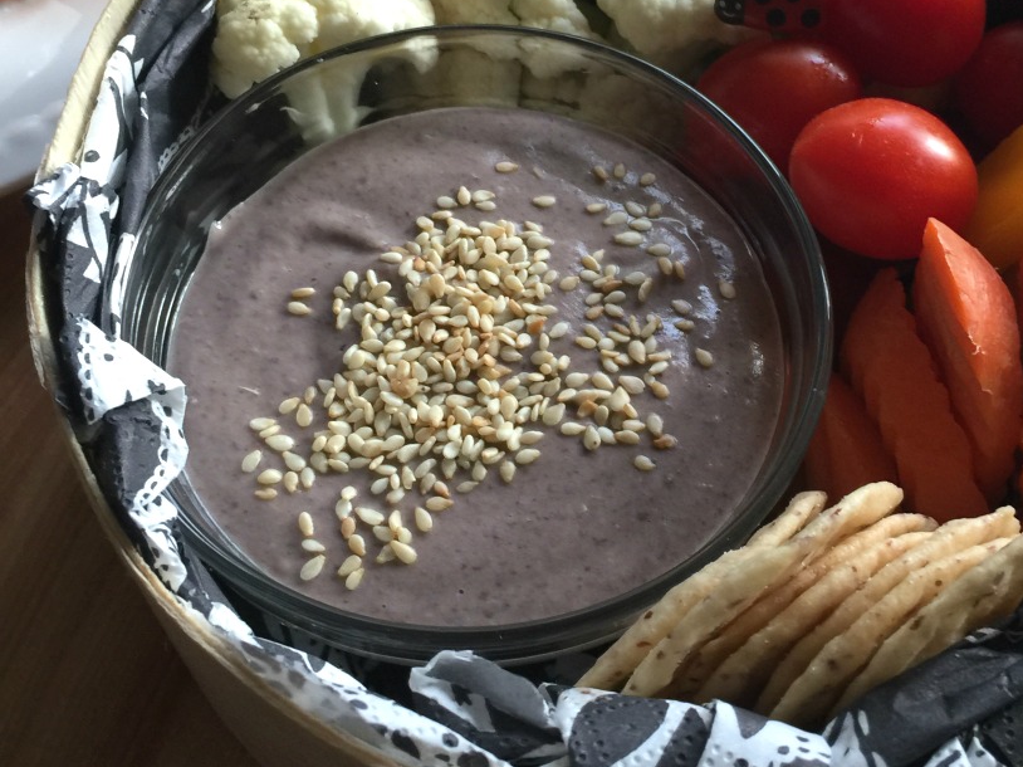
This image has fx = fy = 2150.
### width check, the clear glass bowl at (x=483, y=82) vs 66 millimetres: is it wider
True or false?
true

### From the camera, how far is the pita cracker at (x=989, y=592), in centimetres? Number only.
31.7

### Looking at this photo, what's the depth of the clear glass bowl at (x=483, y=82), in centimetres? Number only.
40.2

